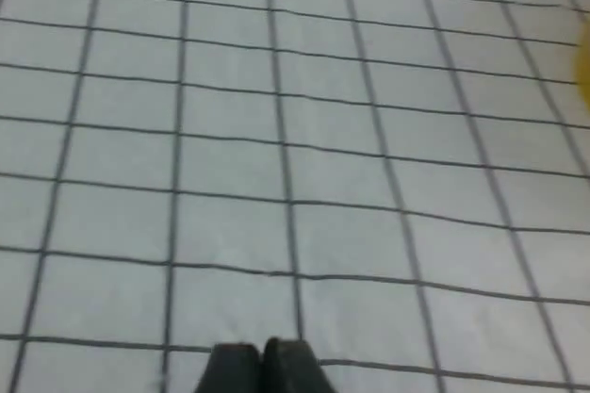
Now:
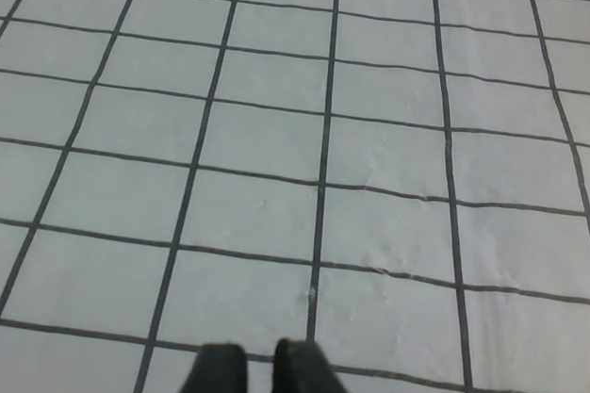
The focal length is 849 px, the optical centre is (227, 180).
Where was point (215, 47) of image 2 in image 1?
[61, 124]
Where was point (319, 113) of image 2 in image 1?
[166, 190]
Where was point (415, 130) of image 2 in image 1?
[258, 204]
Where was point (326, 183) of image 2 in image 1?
[175, 263]
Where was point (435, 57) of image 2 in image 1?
[276, 129]
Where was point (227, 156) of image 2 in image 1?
[77, 240]
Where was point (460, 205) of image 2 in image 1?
[302, 279]
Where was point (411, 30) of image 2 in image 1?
[253, 101]
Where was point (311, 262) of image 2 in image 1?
[161, 346]
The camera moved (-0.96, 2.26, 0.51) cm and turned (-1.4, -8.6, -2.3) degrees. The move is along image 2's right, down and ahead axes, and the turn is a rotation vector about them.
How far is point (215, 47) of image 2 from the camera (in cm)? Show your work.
Same point in image 1: (61, 124)
Lens distortion: small
Corrected for the turn = (61, 124) rotated by (1.4, 8.6, 2.3) degrees = (193, 100)
Shift in y = 100 − 47 = 53 px
Pixels from centre = 100 − 180 = -80 px
Depth = (focal length × move down − pixels from centre × move ahead) / shift = (849 × 2.26 − (-80) × 0.51) / 53 = (1918.74 − (-40.8)) / 53 = 1959.54 / 53 = 37.0 cm
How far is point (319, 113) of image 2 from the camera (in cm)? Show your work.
Same point in image 1: (166, 190)
Lens distortion: small
Corrected for the turn = (166, 190) rotated by (1.4, 8.6, 2.3) degrees = (294, 169)
Shift in y = 169 − 113 = 56 px
Pixels from centre = 169 − 180 = -11 px
Depth = (focal length × move down − pixels from centre × move ahead) / shift = (849 × 2.26 − (-11) × 0.51) / 56 = (1918.74 − (-5.61)) / 56 = 1924.35 / 56 = 34.4 cm
